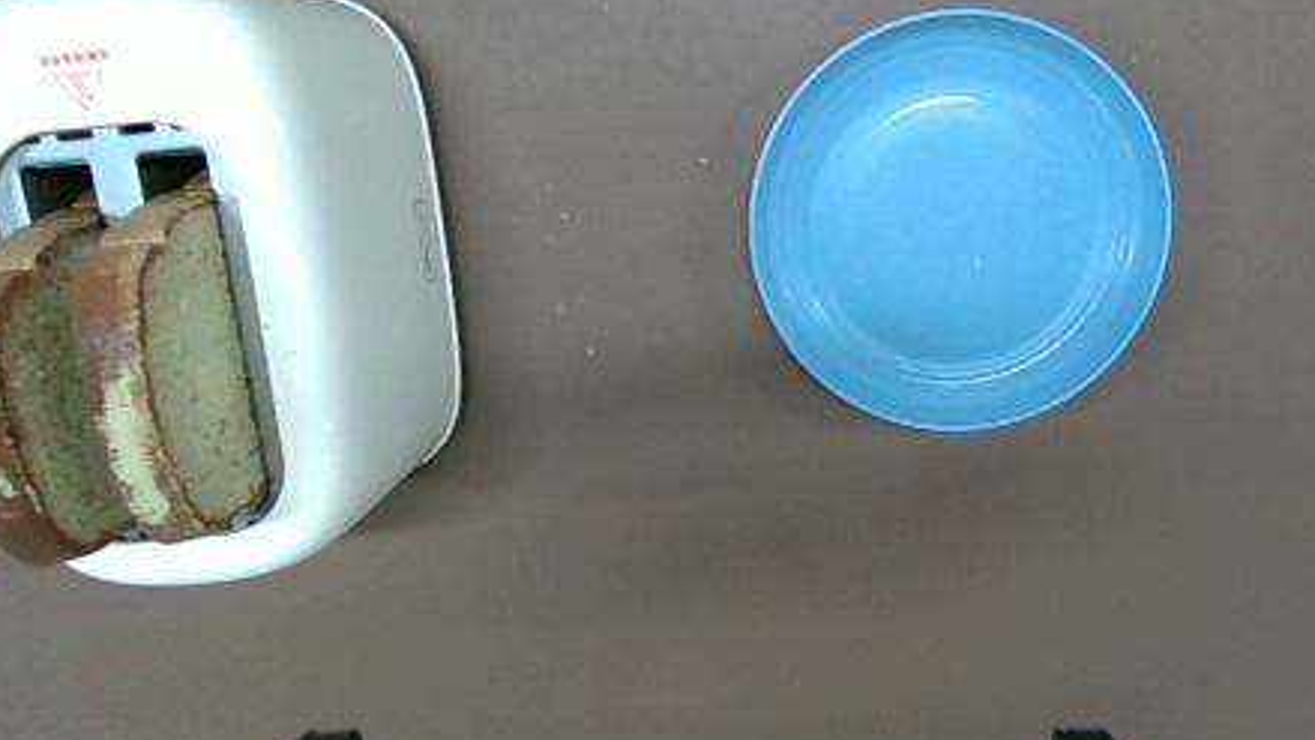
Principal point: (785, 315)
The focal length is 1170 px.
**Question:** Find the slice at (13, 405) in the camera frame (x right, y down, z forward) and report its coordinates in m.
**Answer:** [-0.236, 0.027, 0.352]

